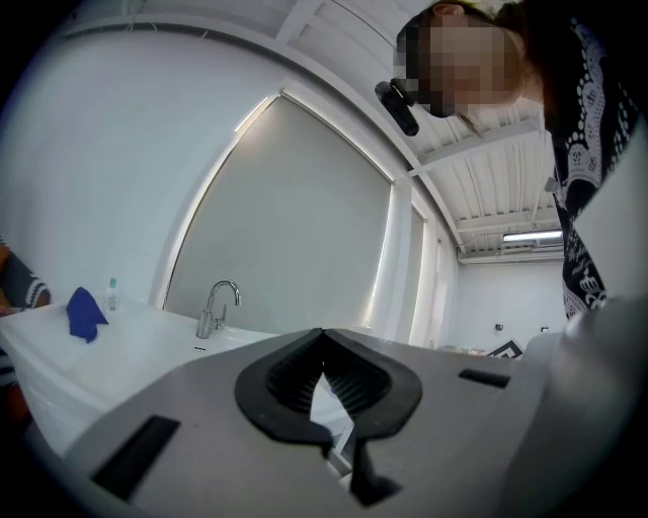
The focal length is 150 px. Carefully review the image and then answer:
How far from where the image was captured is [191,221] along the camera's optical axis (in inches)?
25.93

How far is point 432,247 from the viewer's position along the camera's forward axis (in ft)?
6.948

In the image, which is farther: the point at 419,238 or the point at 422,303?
the point at 419,238

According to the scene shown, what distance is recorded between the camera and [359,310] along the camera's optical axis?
4.398 ft

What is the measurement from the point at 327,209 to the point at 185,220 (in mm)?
936

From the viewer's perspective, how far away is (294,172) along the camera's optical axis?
3.318ft

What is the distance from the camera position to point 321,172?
1.149 metres

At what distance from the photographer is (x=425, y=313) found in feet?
6.156

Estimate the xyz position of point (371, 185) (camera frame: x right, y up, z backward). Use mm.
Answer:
(543, 770, -1518)

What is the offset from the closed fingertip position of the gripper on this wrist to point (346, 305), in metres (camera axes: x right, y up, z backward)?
(0.212, -0.357, -1.137)

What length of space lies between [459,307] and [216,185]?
15.243ft

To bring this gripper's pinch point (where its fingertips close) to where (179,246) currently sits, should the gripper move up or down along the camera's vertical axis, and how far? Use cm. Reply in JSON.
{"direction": "up", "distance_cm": 10.7}

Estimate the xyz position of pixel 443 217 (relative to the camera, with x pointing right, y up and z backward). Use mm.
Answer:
(2362, 764, -2415)

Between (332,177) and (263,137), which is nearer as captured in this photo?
(263,137)

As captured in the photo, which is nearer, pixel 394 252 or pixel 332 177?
pixel 332 177

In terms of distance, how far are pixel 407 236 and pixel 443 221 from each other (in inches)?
66.85

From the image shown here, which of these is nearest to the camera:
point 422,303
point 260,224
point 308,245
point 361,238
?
point 260,224

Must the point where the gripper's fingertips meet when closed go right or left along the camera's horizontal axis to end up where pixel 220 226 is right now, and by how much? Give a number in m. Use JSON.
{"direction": "left", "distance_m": 0.561}

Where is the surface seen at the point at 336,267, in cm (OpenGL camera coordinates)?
(12.5, -8.6, -119.6)

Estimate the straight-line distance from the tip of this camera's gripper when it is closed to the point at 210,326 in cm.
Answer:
63.3

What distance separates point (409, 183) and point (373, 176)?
1.854 feet

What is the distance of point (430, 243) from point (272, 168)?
2.466 m

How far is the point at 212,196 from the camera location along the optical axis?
719 millimetres

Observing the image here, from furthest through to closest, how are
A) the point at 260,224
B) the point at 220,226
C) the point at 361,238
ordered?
the point at 361,238, the point at 260,224, the point at 220,226

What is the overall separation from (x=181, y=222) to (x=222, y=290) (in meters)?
0.410

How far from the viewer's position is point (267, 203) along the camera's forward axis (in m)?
0.903

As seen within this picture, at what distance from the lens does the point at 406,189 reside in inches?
65.77
